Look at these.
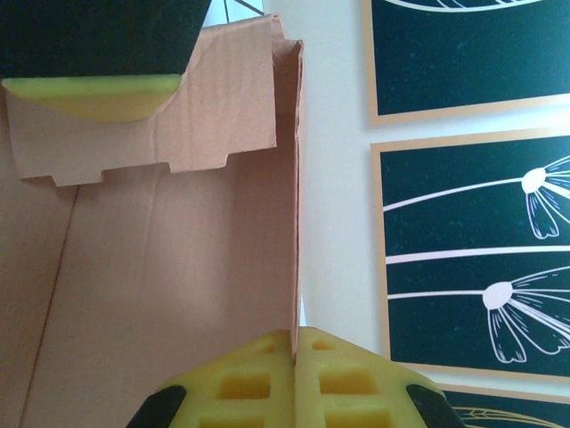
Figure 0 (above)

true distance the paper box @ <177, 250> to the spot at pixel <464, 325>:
45cm
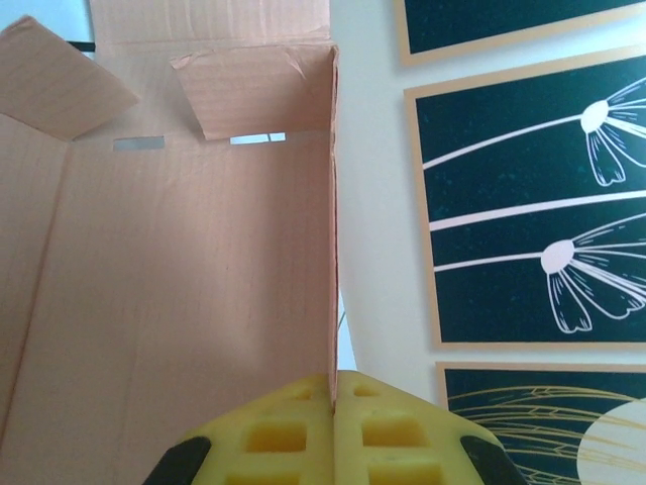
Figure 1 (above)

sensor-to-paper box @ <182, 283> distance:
13cm
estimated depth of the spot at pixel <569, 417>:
52cm
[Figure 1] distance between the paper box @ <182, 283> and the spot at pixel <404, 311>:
42cm
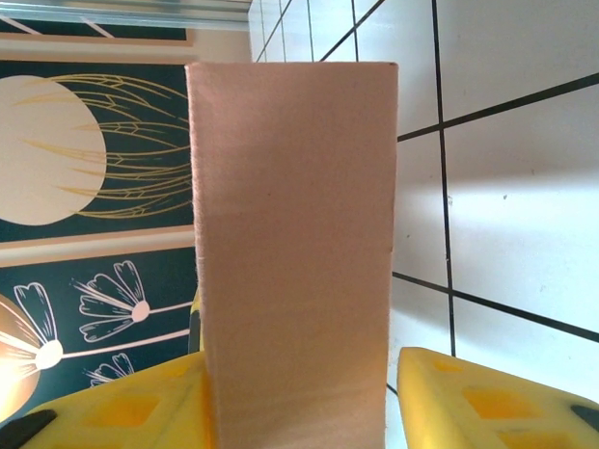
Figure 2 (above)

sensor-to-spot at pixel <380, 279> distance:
8cm
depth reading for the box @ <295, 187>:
7cm
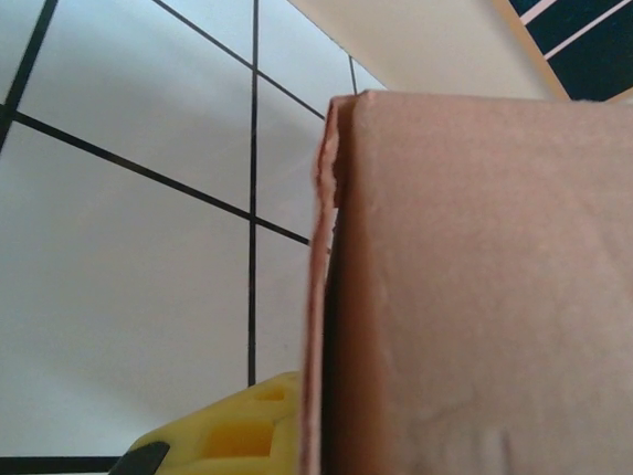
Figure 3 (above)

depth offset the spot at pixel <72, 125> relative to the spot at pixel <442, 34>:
-24cm
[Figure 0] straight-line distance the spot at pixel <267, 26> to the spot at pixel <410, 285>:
44cm
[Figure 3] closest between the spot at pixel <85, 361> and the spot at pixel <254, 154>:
the spot at pixel <85, 361>
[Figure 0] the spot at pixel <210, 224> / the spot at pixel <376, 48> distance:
35cm
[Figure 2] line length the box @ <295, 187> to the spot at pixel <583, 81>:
14cm
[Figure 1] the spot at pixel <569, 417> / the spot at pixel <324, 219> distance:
56cm
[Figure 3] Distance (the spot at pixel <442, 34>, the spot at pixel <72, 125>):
34cm
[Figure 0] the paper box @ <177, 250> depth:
14cm
